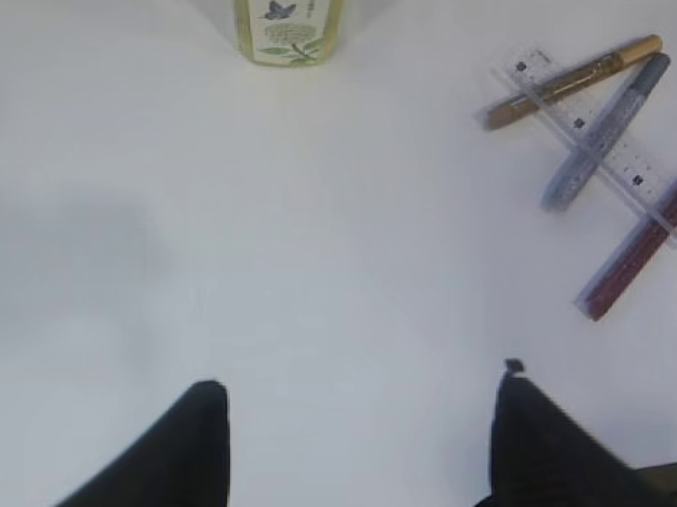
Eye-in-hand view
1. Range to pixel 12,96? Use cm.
41 centimeters
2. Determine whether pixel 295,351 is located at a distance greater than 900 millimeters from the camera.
no
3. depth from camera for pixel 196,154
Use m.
0.42 meters
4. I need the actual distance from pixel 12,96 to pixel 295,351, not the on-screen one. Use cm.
22 centimeters
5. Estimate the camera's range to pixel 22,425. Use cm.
39 centimeters
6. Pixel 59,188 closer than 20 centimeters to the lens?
no
